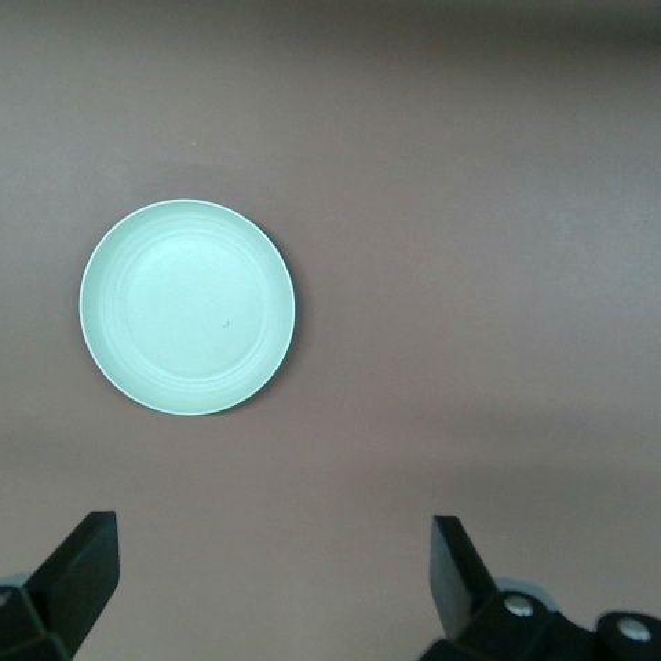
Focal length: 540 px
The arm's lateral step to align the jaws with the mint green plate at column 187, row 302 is 12cm left.
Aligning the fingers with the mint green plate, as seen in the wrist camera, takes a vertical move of 4cm up.
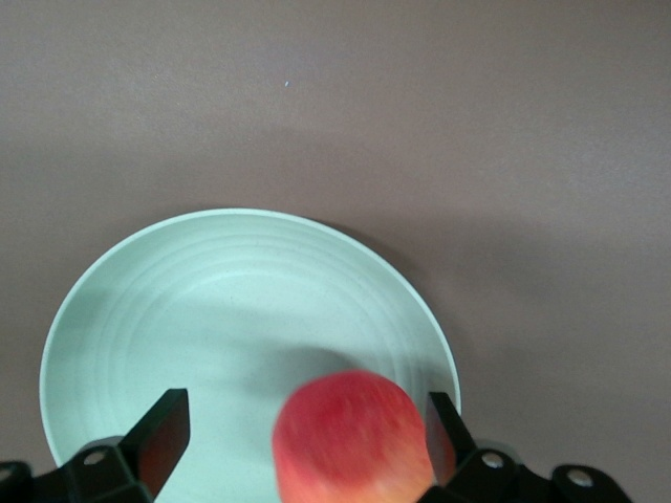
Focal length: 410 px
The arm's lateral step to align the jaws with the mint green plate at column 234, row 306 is 5cm left.
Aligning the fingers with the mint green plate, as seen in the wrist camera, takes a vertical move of 2cm up.
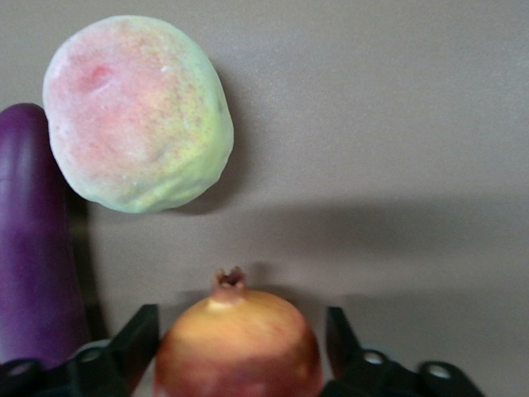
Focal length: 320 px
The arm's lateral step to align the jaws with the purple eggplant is 10cm left.
